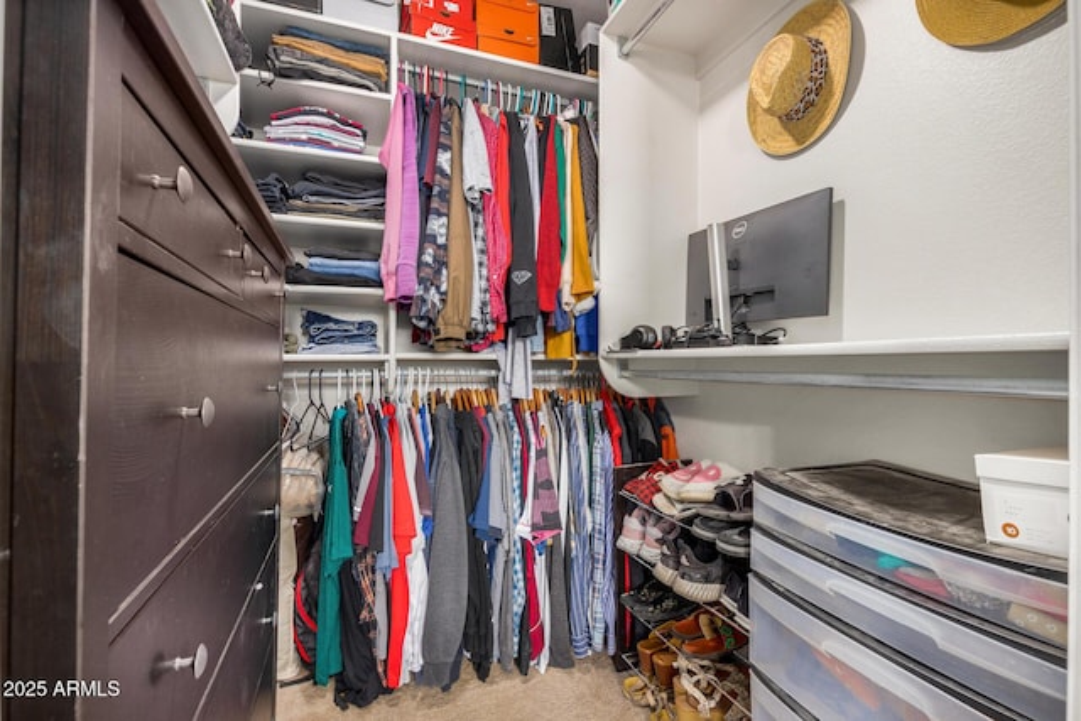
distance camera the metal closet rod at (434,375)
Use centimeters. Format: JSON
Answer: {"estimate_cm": 174}
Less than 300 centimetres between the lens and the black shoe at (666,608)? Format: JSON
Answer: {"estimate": true}
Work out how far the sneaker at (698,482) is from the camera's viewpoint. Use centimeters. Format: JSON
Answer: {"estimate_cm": 138}
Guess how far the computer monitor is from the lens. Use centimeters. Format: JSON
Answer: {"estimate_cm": 128}
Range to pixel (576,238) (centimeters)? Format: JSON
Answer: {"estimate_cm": 161}
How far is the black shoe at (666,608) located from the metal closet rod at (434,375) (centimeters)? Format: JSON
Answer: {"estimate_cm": 100}
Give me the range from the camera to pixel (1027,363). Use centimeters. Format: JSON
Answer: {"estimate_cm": 88}
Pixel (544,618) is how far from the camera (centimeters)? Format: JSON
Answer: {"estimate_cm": 160}
